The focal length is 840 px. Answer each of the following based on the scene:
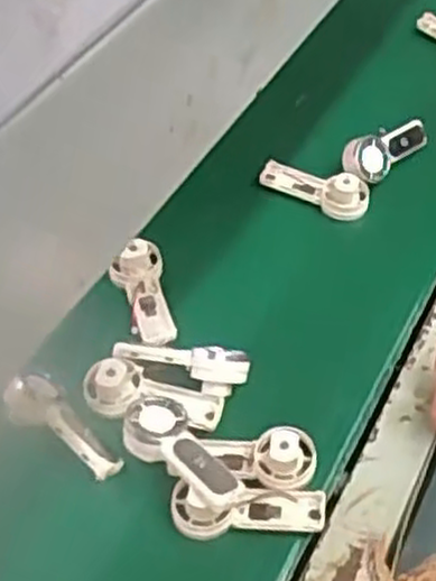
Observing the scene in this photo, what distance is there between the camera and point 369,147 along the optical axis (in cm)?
70.2

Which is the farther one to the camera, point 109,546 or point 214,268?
point 214,268

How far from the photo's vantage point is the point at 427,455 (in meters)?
0.55

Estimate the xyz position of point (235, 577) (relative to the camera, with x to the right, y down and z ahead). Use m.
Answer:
(0.012, 0.171, 0.514)

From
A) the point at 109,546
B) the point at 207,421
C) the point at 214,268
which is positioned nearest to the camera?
the point at 109,546

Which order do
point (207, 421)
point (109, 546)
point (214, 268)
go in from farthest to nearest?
1. point (214, 268)
2. point (207, 421)
3. point (109, 546)

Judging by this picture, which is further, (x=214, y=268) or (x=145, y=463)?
(x=214, y=268)

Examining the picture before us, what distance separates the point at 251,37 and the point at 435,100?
73.9 centimetres

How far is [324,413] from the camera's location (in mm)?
648

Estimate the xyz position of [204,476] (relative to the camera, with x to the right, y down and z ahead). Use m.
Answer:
(-0.007, 0.112, 0.519)

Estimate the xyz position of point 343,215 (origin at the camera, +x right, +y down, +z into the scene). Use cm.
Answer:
(10.5, -6.2, 69.0)

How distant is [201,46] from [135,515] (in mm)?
426

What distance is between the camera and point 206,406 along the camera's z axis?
57.6cm

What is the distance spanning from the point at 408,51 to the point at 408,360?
41.8 cm

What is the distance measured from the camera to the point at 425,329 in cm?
61.7

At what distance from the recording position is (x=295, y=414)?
2.114 ft

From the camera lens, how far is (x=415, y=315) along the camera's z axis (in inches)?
25.34

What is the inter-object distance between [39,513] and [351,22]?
2.687ft

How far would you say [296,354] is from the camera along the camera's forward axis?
66.8 cm

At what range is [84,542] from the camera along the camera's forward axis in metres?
0.51

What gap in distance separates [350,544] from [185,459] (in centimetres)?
11.3
